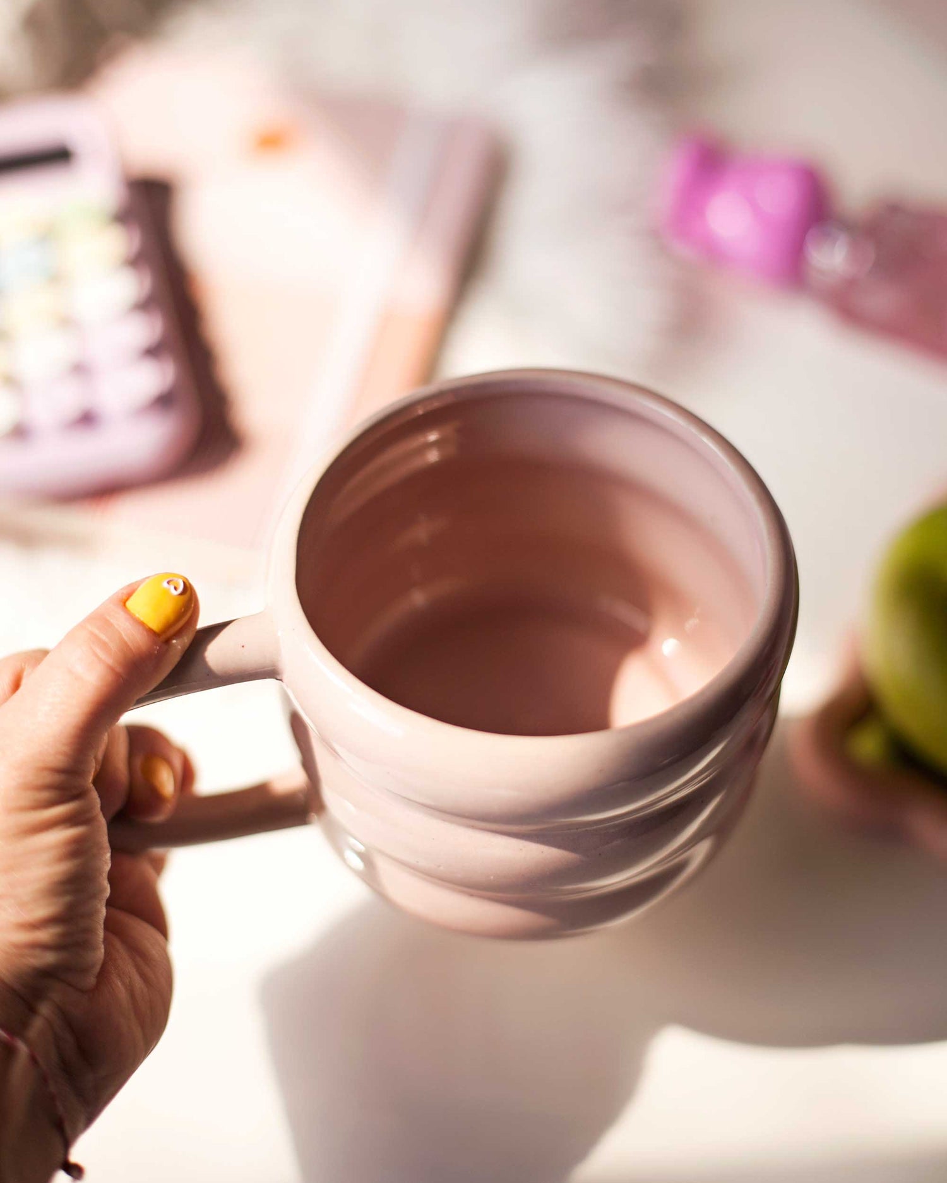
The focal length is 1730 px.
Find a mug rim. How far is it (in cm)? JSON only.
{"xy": [649, 730], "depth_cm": 28.1}
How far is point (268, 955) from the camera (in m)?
0.377
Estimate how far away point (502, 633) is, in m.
0.393
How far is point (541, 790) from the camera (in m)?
0.279
